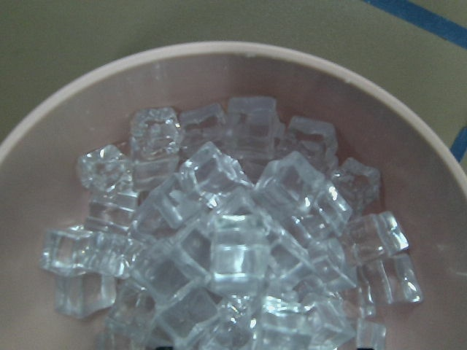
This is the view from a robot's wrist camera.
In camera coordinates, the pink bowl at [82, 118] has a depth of 12.8 cm.
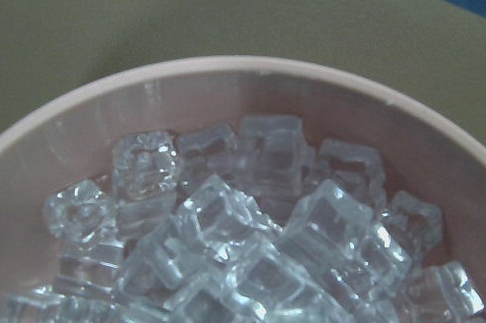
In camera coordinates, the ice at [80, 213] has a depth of 16.5 cm.
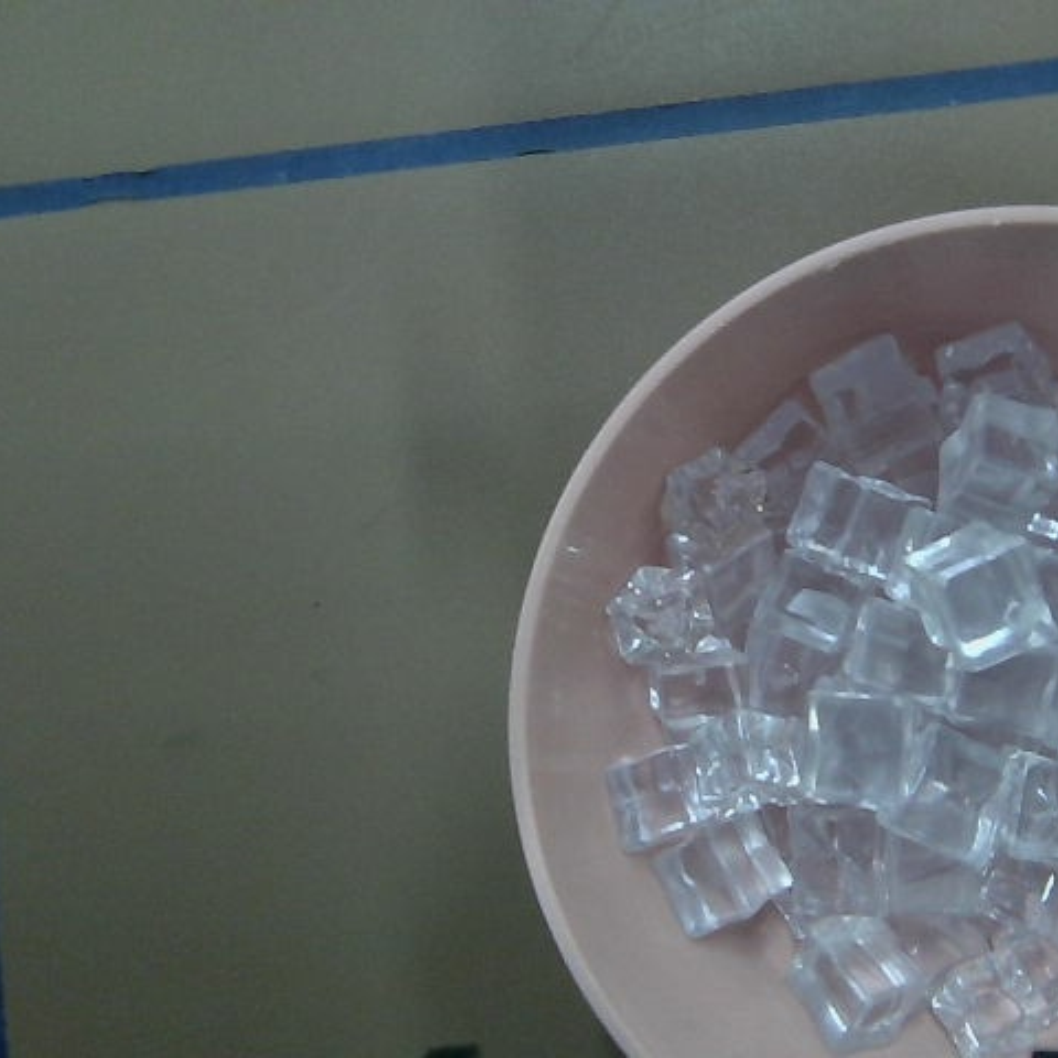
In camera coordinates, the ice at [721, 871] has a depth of 24.4 cm.
